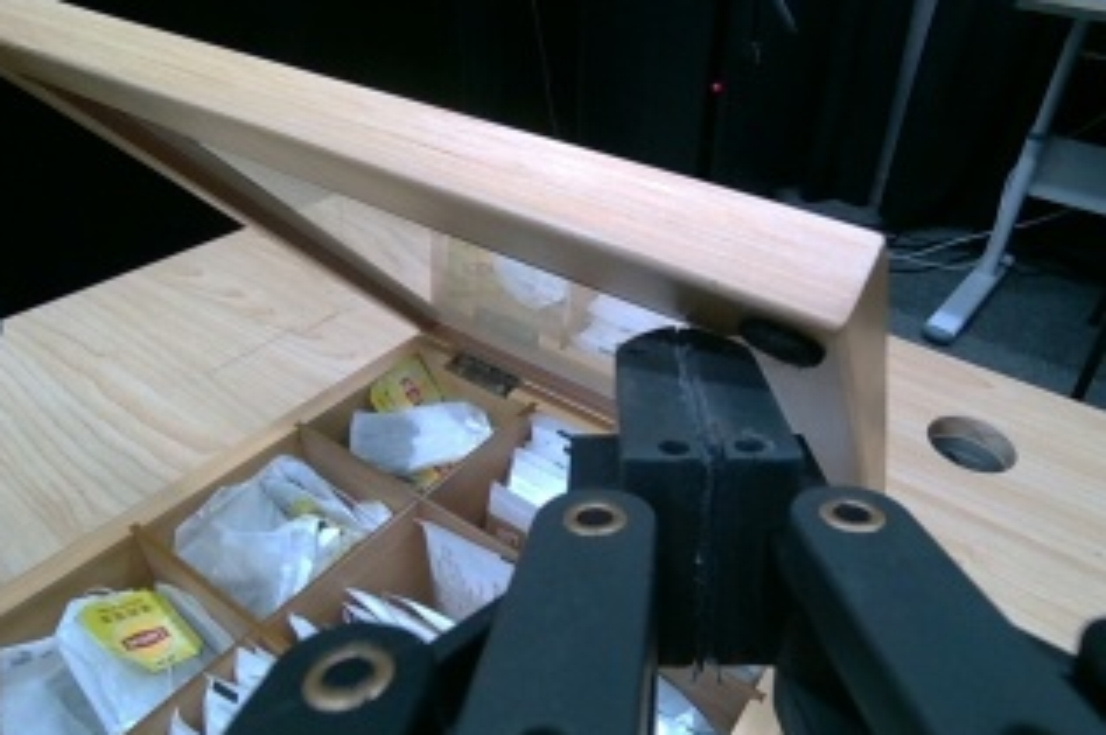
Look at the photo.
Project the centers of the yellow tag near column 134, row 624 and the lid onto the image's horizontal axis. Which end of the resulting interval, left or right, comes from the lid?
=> right
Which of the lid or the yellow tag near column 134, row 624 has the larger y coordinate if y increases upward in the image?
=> the lid
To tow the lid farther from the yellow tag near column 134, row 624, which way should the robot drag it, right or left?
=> right
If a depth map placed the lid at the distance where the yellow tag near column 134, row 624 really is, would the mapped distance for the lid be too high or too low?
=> too high
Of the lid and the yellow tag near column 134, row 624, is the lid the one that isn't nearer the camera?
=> no
